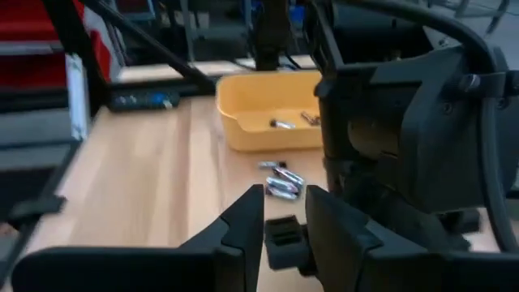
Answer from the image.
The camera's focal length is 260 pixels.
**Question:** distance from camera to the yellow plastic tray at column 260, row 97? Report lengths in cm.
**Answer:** 49.5 centimeters

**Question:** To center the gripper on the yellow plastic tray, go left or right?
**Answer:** Left

